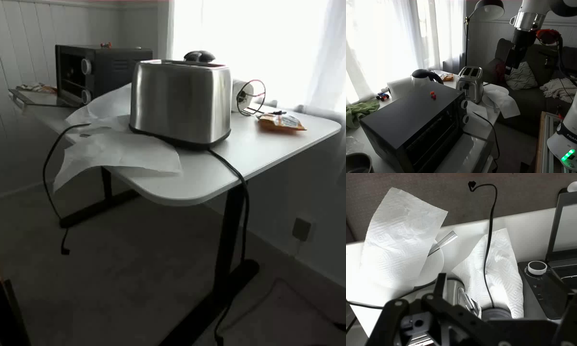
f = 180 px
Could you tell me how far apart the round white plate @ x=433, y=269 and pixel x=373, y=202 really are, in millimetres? About 923 millimeters.
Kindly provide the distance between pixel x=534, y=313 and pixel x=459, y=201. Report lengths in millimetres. About 953 millimeters.
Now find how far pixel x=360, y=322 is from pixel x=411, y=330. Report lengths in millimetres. About 587 millimeters.
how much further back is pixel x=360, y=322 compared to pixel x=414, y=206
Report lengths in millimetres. About 202 millimeters.
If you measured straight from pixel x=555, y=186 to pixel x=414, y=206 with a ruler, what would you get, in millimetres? About 1100 millimeters.
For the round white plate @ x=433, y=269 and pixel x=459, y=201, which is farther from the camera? Pixel x=459, y=201.
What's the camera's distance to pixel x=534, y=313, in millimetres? About 390 millimeters.
